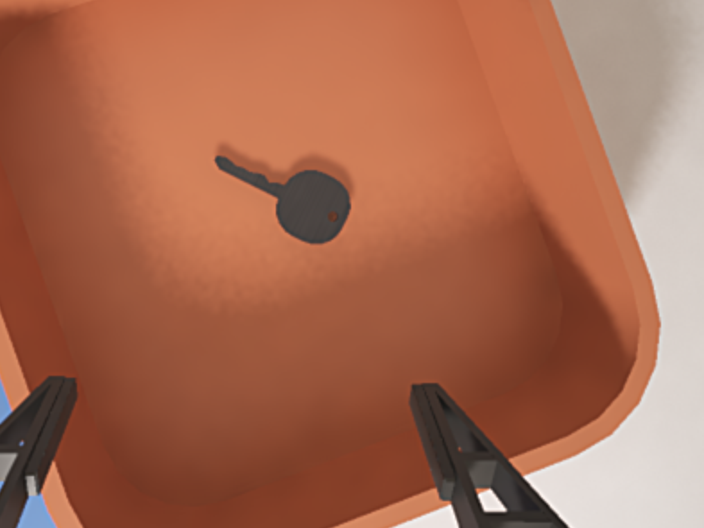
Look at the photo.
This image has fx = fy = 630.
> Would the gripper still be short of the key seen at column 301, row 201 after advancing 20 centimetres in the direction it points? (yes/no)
No
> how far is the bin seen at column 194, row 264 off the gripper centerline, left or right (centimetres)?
Left 2.1 centimetres
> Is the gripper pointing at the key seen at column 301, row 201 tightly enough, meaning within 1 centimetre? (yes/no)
No
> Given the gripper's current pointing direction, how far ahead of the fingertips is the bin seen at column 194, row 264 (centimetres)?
Approximately 9.4 centimetres
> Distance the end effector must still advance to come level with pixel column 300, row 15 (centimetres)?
Approximately 13.5 centimetres
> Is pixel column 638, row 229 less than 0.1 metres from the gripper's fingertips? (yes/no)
No
